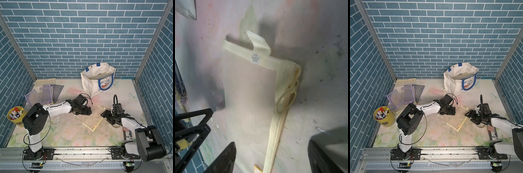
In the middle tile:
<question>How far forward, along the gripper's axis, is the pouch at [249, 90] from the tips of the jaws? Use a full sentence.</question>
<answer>The remaining forward travel before the fingers are even with the pouch at [249, 90] is 5.6 cm.</answer>
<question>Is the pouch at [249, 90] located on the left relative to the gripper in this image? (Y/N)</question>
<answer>Y</answer>
